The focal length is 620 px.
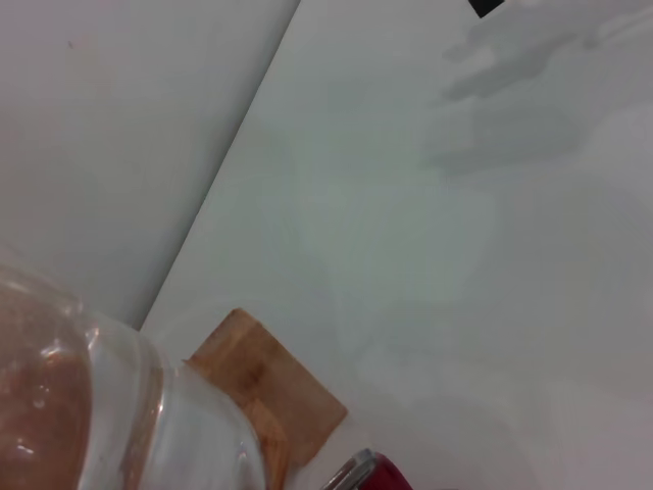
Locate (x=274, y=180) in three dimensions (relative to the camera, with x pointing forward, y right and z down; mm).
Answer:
(476, -34, -52)

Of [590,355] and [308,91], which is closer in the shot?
[590,355]

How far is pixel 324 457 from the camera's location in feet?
1.161

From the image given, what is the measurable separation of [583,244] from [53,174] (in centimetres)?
32.0

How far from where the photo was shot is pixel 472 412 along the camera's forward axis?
0.336 m

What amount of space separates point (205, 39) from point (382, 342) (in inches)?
10.87

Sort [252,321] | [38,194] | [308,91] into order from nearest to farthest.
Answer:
[252,321] < [38,194] < [308,91]

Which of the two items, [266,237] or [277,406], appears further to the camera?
[266,237]

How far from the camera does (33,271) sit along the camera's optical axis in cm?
38.5

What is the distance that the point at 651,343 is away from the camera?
321mm

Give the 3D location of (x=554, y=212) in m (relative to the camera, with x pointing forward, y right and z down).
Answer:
(0.377, 0.142, -0.021)

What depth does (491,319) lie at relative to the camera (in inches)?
14.11

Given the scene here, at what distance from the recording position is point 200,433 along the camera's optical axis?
0.220m

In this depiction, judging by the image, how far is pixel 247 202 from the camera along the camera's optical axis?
1.557 ft

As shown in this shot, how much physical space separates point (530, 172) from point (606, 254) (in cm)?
7.4

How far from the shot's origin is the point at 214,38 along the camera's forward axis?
1.624 ft

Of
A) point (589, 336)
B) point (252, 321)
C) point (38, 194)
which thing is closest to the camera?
point (252, 321)

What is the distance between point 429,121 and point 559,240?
0.134 metres

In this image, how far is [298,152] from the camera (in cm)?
48.2

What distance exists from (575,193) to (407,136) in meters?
0.125

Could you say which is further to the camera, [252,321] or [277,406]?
[277,406]

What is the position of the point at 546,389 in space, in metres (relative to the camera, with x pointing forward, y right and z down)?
(0.328, 0.119, 0.074)

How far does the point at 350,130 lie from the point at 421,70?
0.233 ft
